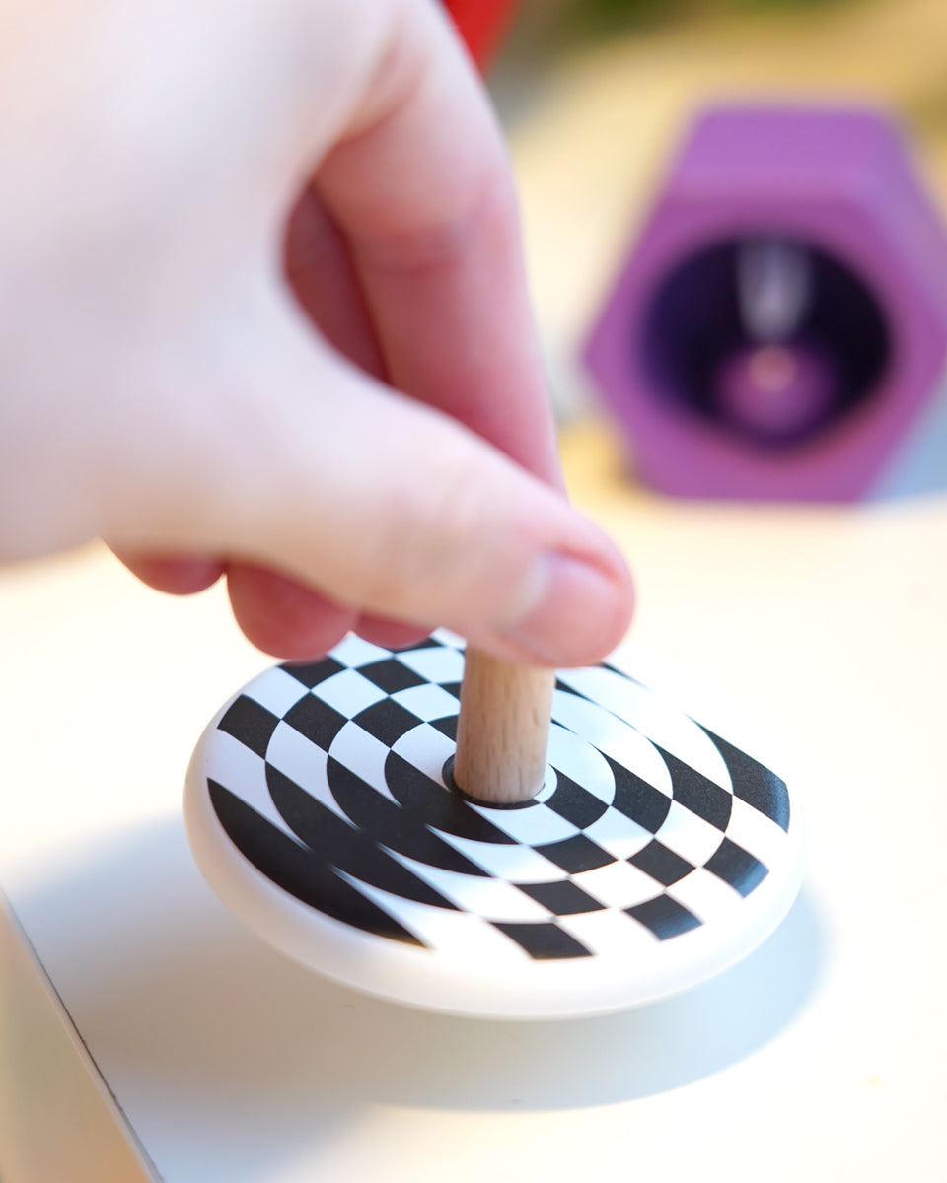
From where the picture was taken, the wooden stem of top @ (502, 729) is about 21.7 cm away.
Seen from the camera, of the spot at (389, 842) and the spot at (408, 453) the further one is the spot at (389, 842).
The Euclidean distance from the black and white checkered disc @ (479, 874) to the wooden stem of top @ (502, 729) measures 1.6 cm.
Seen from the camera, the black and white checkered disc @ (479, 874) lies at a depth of 21.1 cm.
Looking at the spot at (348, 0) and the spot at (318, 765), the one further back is the spot at (318, 765).
